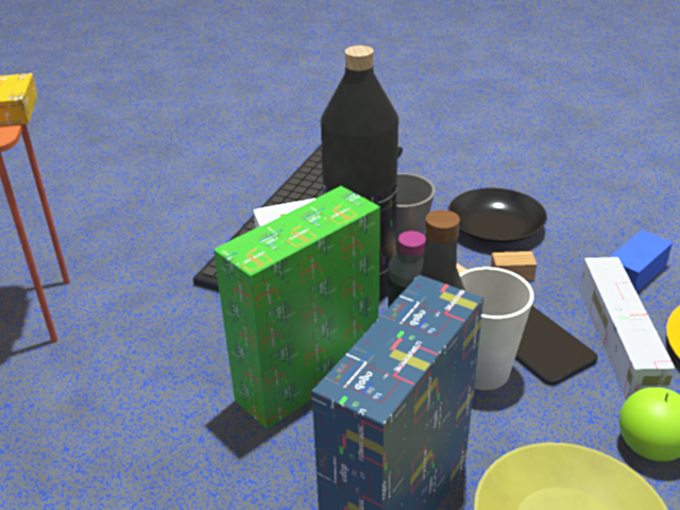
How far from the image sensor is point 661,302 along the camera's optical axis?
976mm

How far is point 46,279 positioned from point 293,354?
1.403 feet

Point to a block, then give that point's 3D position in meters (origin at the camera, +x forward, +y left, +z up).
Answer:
(643, 257), at (0.990, -0.375, -0.003)

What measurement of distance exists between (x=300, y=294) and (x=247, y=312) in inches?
2.22

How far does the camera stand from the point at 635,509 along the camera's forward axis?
0.720 metres

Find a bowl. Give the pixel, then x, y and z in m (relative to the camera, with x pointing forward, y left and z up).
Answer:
(498, 215), at (1.135, -0.227, 0.057)

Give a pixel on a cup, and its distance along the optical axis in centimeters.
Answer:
[502,329], 79.7 centimeters

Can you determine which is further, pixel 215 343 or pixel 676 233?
pixel 676 233

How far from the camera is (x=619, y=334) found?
861 millimetres

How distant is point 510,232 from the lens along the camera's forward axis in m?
1.099

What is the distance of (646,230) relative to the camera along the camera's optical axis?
1.104 m

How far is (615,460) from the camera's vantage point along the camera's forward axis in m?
0.751

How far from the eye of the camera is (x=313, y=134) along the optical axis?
4.473 ft

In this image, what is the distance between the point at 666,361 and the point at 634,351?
0.105ft

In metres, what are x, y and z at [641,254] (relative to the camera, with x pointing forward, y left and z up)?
(0.995, -0.375, 0.001)

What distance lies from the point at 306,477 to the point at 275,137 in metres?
0.728

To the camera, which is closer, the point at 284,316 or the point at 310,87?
the point at 284,316

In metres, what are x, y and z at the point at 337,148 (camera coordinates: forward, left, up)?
(0.866, 0.003, 0.118)

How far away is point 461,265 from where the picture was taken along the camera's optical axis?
3.433 ft

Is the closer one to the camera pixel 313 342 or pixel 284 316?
pixel 284 316
